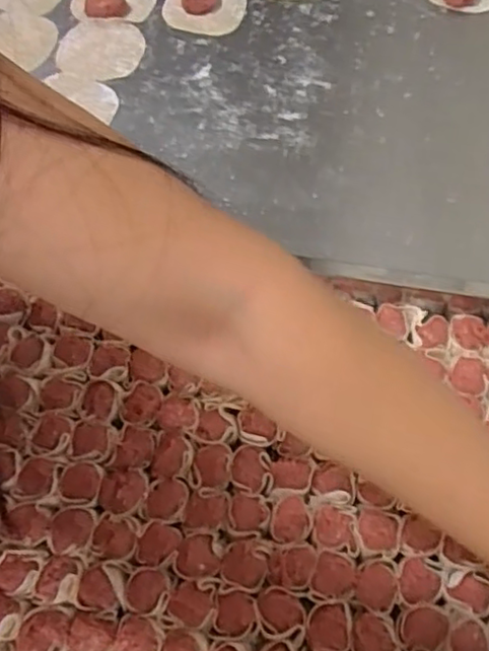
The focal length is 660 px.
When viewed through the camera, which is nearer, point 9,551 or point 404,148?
point 9,551

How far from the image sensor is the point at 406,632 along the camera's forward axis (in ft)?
1.41

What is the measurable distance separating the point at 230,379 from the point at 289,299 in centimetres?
4.7

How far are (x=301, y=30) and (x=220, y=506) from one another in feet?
1.59

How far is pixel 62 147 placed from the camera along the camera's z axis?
8.78 inches

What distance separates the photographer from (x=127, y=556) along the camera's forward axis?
441 millimetres

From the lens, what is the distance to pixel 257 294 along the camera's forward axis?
26.1 centimetres

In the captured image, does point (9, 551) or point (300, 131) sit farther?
point (300, 131)

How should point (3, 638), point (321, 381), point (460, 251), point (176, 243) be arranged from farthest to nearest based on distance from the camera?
1. point (460, 251)
2. point (3, 638)
3. point (321, 381)
4. point (176, 243)

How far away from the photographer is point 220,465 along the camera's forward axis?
0.46m

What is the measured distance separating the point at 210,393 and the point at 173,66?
0.35m

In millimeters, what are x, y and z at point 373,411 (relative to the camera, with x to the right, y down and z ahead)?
(54, 36, 281)

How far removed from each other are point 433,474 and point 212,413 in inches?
8.26

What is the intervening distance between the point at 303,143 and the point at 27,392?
332 mm

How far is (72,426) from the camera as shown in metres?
0.47

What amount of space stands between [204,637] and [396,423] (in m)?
0.23

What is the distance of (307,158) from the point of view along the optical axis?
0.60m

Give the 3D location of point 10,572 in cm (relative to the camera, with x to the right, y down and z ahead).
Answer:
(-14.7, 15.5, 42.9)

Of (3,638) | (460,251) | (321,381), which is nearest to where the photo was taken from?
(321,381)

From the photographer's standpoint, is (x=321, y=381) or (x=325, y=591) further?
(x=325, y=591)

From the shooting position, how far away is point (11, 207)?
220 millimetres

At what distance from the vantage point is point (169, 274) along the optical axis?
0.24 m

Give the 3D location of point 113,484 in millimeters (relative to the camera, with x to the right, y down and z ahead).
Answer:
(-88, 106, 453)
